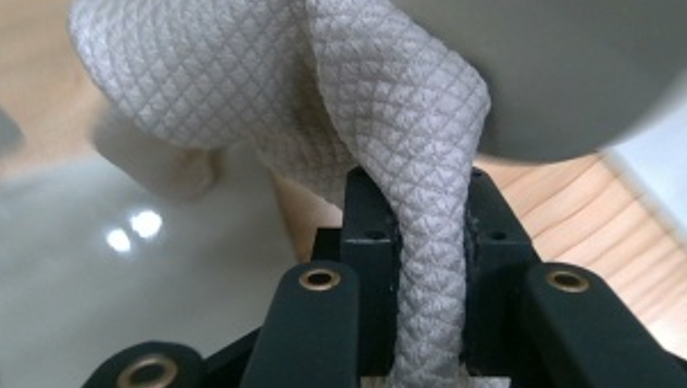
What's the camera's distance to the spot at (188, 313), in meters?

0.151 meters

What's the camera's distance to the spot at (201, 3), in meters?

0.093 meters

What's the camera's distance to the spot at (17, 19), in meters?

0.179 meters

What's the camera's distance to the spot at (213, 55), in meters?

0.093 meters

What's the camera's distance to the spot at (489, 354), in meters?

0.079 meters

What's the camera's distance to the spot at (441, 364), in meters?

0.080 meters

